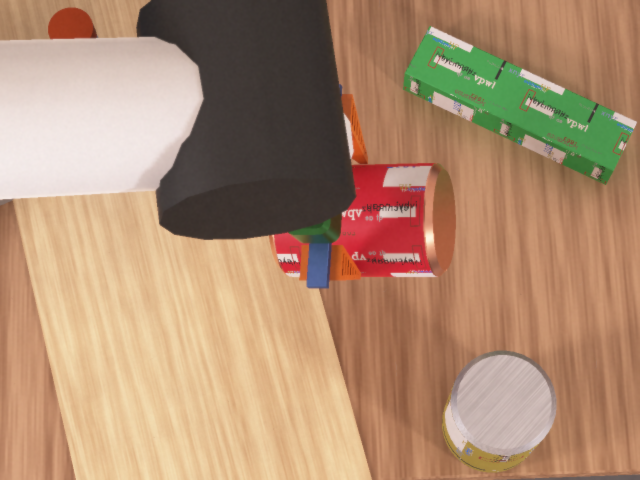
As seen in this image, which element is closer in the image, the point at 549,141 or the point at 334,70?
the point at 334,70

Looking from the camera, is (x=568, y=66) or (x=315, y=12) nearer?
(x=315, y=12)

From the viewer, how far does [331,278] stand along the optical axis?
922 mm

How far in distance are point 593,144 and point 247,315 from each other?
0.985 ft

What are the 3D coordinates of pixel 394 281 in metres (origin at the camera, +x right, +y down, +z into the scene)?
(0.059, 0.033, 1.207)

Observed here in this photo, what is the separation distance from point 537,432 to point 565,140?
0.826 feet

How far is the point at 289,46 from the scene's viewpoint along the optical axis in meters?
0.768

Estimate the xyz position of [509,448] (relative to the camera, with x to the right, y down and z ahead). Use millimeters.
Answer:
(131, 144, 1061)

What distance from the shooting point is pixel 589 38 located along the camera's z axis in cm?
125.8

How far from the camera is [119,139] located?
2.448 ft

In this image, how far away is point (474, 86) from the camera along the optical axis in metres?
1.208

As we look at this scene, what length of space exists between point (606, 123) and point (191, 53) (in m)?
0.520

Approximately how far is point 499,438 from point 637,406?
166 millimetres

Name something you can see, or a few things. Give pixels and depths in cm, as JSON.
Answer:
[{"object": "can", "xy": [498, 411], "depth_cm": 106.8}]

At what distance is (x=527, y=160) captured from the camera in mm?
1231

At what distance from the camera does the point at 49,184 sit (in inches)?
29.65

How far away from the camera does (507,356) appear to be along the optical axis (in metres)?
1.078

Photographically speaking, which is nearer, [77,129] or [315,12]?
[77,129]
